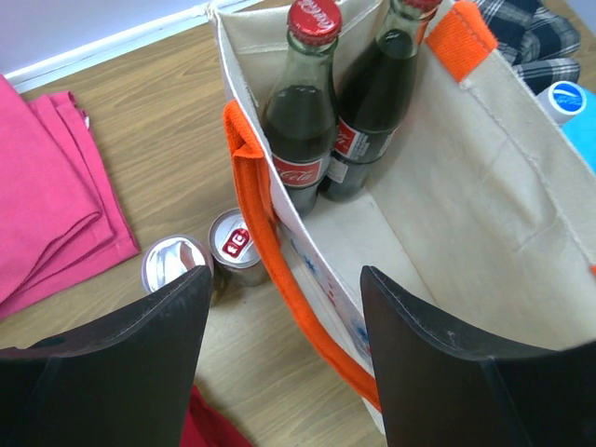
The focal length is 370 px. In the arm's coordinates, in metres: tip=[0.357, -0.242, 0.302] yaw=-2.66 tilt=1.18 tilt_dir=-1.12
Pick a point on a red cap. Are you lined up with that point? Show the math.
Red cap: pixel (313, 19)
Where the gripper would land, going straight down: (274, 319)
Error right in the image ≈ 0.012 m
Error up in the image ≈ 0.127 m
Image right, in the arm's axes = (cos(yaw), sin(yaw)) = (cos(-2.66), sin(-2.66)) = (-0.886, -0.463)
Image up, in the arm's axes = (-sin(yaw), cos(yaw)) = (0.463, -0.886)
Move = error right * image right + error up * image up = 0.012 * (-0.886, -0.463) + 0.127 * (0.463, -0.886) = (0.048, -0.118) m
Goal = tip + move = (0.357, -0.242) + (0.048, -0.118) = (0.405, -0.360) m
Length of the move = sqrt(0.048^2 + (-0.118)^2) = 0.127 m
Lined up (within 0.02 m)? 0.127 >= 0.02, so no
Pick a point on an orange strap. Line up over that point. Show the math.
Orange strap: pixel (462, 41)
Where the gripper would land, going straight down: (274, 319)
Error right in the image ≈ 0.114 m
Error up in the image ≈ 0.157 m
Image right, in the arm's axes = (cos(yaw), sin(yaw)) = (cos(-2.66), sin(-2.66)) = (-0.886, -0.463)
Image up, in the arm's axes = (-sin(yaw), cos(yaw)) = (0.463, -0.886)
Move = error right * image right + error up * image up = 0.114 * (-0.886, -0.463) + 0.157 * (0.463, -0.886) = (-0.028, -0.192) m
Goal = tip + move = (0.357, -0.242) + (-0.028, -0.192) = (0.329, -0.434) m
Length of the move = sqrt((-0.028)^2 + (-0.192)^2) = 0.194 m
Already lined up (within 0.02 m)? 0.194 >= 0.02, so no
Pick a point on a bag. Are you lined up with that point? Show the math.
Bag: pixel (475, 211)
Where the gripper would land, going straight down: (274, 319)
Error right in the image ≈ 0.163 m
Error up in the image ≈ 0.077 m
Image right, in the arm's axes = (cos(yaw), sin(yaw)) = (cos(-2.66), sin(-2.66)) = (-0.886, -0.463)
Image up, in the arm's axes = (-sin(yaw), cos(yaw)) = (0.463, -0.886)
Move = error right * image right + error up * image up = 0.163 * (-0.886, -0.463) + 0.077 * (0.463, -0.886) = (-0.109, -0.144) m
Goal = tip + move = (0.357, -0.242) + (-0.109, -0.144) = (0.248, -0.386) m
Length of the move = sqrt((-0.109)^2 + (-0.144)^2) = 0.181 m
Lined up (within 0.02 m)? 0.181 >= 0.02, so no
